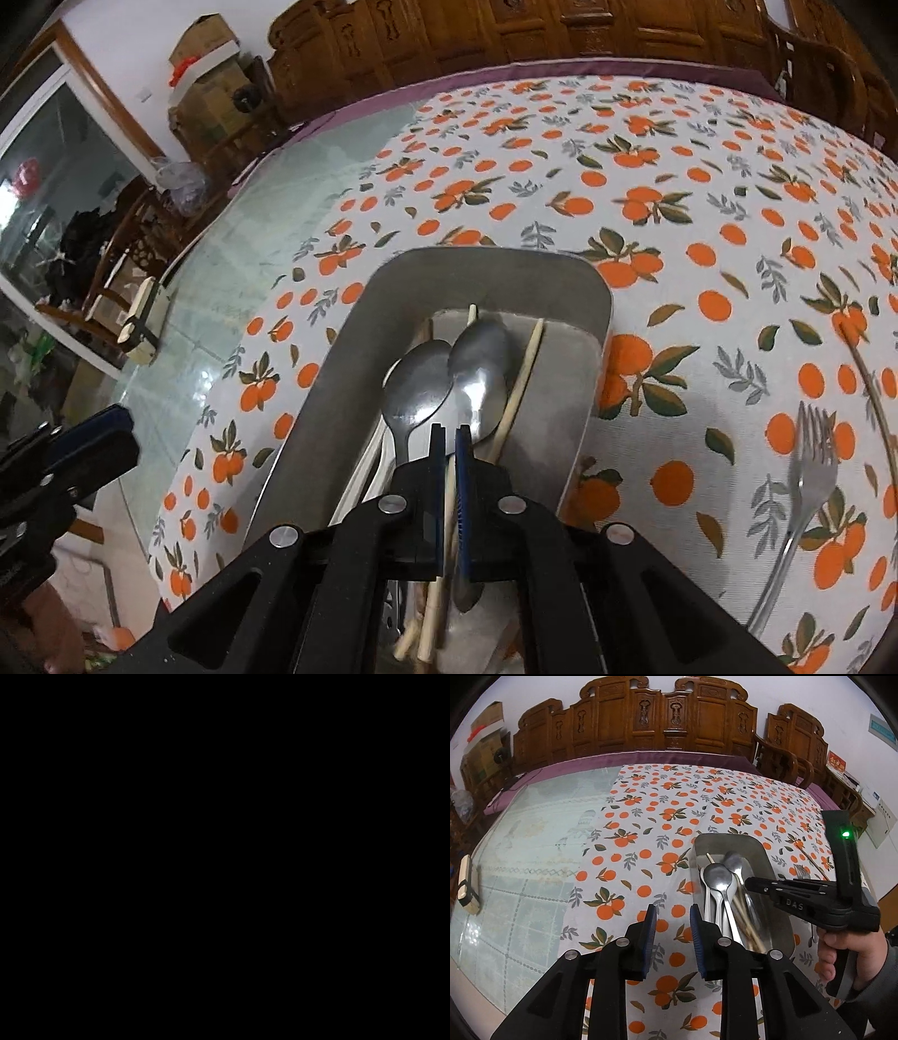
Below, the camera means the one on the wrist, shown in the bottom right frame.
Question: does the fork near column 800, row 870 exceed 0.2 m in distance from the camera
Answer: Yes

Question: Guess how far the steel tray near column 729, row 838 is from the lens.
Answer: ~0.278 m

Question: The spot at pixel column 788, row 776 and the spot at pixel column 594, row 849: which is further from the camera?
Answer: The spot at pixel column 788, row 776

